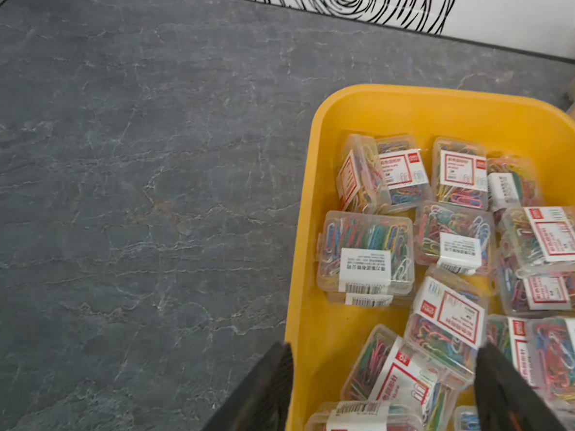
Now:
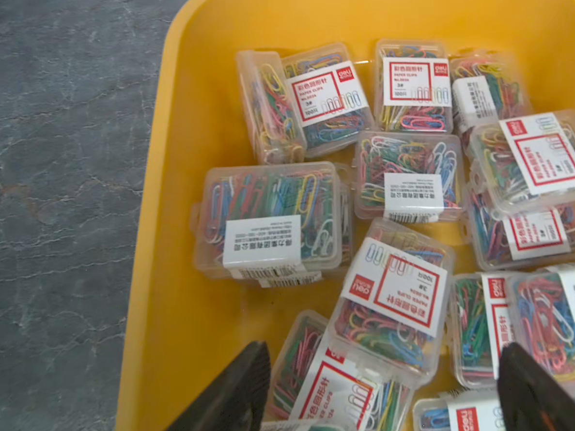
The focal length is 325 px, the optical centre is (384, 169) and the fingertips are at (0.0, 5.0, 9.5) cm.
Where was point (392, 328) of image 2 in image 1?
[448, 341]
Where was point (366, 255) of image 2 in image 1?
[429, 288]
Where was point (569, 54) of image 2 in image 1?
[571, 167]
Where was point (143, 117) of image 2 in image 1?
[259, 166]
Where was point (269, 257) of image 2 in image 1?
[369, 276]
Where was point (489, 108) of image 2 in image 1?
[514, 196]
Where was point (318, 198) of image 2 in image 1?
[398, 242]
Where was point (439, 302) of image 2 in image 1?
[480, 329]
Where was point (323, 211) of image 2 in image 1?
[400, 252]
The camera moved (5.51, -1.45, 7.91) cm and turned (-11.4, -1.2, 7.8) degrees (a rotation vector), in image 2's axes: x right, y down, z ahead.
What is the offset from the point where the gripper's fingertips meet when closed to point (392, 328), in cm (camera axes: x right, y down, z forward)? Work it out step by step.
Match in image 1: (448, 341)
Lens distortion: small
With the camera's turn undone = (448, 341) rotated by (11.4, 1.2, -7.8) degrees = (467, 256)
Disparity in x = 467 - 392 = 75 px
Pixels from centre = 467 - 384 = 83 px
Depth = (focal length × move right - pixels from centre × move ahead) / disparity = (325 × 5.51 - 83 × 7.91) / 75 = (1790.75 - 656.53) / 75 = 1134.22 / 75 = 15.1 cm
Right of the camera ≈ 0.4 cm
Down from the camera ≈ 6.9 cm
Offset = (right, down, depth) - fingertips = (0.4, 6.9, 15.1) - (0.0, 5.0, 9.5) = (0.4, 1.9, 5.6) cm
Is that point where the fingertips would close? no
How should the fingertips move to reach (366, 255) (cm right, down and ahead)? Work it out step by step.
Match in image 1: (429, 288)
Lens distortion: small
With the camera's turn undone = (429, 288) rotated by (11.4, 1.2, -7.8) degrees = (444, 212)
Disparity in x = 444 - 366 = 78 px
Pixels from centre = 444 - 384 = 60 px
Depth = (focal length × move right - pixels from centre × move ahead) / disparity = (325 × 5.51 - 60 × 7.91) / 78 = (1790.75 - 474.6) / 78 = 1316.15 / 78 = 16.9 cm
Right of the camera ≈ -1.0 cm
Down from the camera ≈ 4.2 cm
Offset = (right, down, depth) - fingertips = (-1.0, 4.2, 16.9) - (0.0, 5.0, 9.5) = (-1.0, -0.8, 7.4) cm
Is that point where the fingertips would close? no
